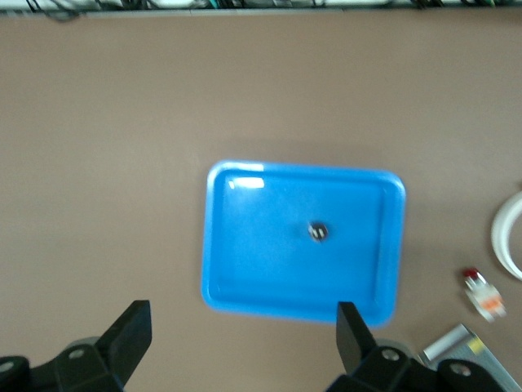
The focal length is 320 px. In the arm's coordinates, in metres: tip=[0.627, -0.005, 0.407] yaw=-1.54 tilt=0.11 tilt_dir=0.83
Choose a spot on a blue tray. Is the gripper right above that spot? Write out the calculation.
Blue tray: pixel (303, 238)
Spot straight below the gripper: (275, 230)
Gap right in the image: about 0.051 m
Gap up in the image: about -0.016 m
Image right, in the arm's axes = (cos(yaw), sin(yaw)) = (cos(-1.54), sin(-1.54)) = (0.031, -1.000)
Image up, in the arm's axes = (-sin(yaw), cos(yaw)) = (1.000, 0.031)
Move = gap right * image right + gap up * image up = 0.051 * (0.031, -1.000) + (-0.016) * (1.000, 0.031) = (-0.014, -0.051) m
Target = tip + move = (0.627, -0.005) + (-0.014, -0.051) = (0.613, -0.056) m
Length of the move = sqrt((-0.014)^2 + (-0.051)^2) = 0.053 m
Lined up (within 0.02 m)? 0.053 >= 0.02, so no
